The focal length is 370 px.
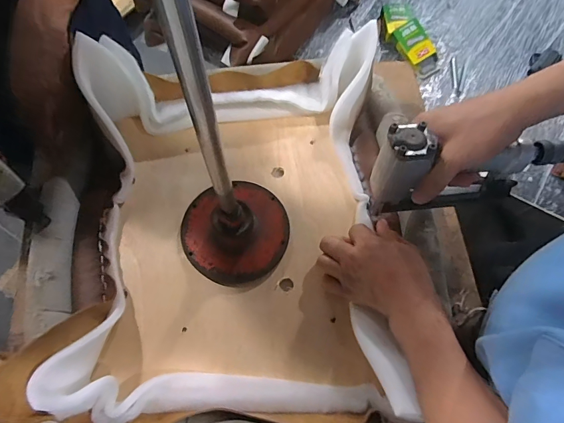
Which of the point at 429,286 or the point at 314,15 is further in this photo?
the point at 314,15

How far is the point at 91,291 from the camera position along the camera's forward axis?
47.8 cm

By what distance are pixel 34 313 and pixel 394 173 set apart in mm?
454

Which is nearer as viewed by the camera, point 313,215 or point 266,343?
point 266,343

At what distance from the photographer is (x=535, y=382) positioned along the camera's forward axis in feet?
0.738

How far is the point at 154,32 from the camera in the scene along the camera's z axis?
3.707 ft

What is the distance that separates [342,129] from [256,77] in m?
0.157

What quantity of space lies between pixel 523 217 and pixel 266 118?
71.6 cm

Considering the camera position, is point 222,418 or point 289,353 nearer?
point 222,418

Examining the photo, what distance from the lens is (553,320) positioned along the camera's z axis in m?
0.273

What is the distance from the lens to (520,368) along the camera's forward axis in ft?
0.915

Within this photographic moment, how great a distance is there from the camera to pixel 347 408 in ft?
1.385

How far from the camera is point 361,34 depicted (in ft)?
1.774

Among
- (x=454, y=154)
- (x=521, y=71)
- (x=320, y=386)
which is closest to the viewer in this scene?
(x=454, y=154)

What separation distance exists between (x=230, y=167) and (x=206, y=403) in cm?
31.6

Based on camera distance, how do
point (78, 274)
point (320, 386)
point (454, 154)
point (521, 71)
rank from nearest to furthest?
point (454, 154) → point (320, 386) → point (78, 274) → point (521, 71)

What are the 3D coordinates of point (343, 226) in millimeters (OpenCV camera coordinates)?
(84, 22, 519)

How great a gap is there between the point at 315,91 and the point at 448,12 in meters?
0.809

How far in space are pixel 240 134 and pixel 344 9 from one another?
81.4 cm

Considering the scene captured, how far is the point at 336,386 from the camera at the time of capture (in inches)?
17.34

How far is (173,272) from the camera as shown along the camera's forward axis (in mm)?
495

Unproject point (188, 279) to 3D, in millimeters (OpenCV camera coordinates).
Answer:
(-125, 92, 491)

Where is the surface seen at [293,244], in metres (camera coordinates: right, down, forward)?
(0.016, 0.046, 0.506)
